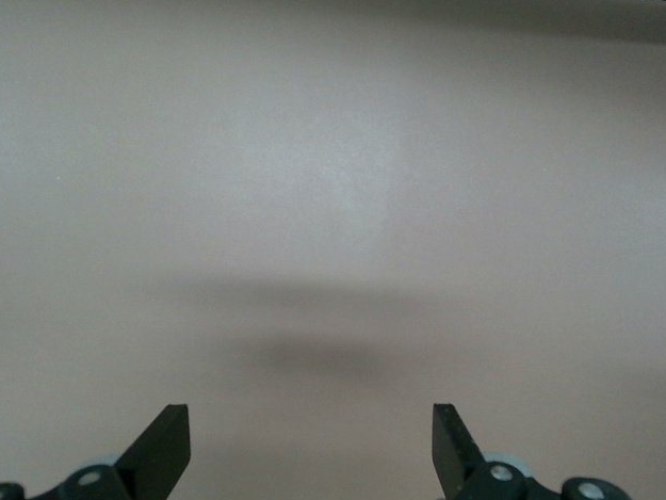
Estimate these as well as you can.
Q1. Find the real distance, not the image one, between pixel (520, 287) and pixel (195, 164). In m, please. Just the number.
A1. 0.419

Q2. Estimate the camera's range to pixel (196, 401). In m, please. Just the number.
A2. 0.502

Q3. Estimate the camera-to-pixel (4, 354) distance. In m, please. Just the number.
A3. 0.492

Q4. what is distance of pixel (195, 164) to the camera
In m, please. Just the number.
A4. 0.486

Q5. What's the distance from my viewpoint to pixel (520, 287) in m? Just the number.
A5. 0.505

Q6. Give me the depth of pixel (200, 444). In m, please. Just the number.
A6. 0.505

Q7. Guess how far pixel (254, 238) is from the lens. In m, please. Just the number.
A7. 0.493

